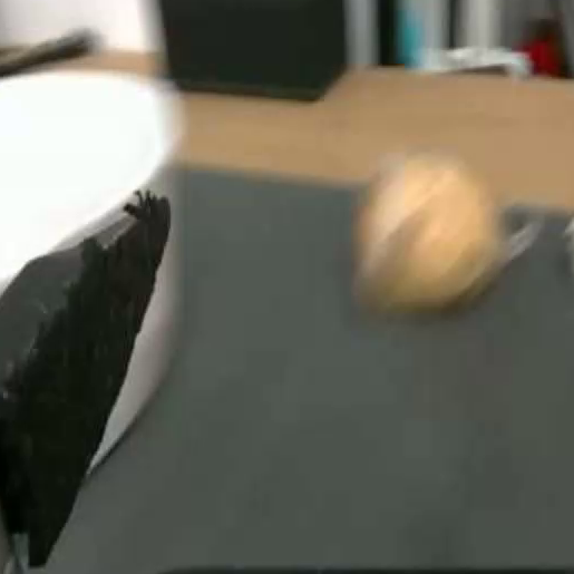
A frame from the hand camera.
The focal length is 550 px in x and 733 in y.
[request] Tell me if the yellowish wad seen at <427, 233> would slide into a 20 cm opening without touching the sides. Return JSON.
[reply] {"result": true}
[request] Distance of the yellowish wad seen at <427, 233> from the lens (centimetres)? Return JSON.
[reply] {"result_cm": 29.0}
